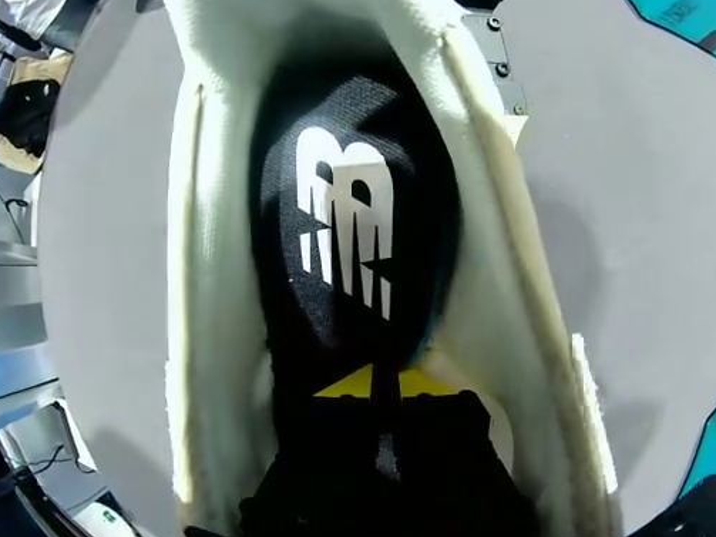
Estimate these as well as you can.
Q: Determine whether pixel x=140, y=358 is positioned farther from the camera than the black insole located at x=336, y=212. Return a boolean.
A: True
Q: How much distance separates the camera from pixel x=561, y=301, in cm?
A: 12.6 cm.
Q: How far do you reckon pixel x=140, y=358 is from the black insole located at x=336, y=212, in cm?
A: 15.9 cm.
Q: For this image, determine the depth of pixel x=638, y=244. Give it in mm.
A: 119 mm.
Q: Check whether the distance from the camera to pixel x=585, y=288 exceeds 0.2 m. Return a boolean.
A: False
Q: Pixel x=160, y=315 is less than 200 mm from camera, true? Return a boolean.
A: True
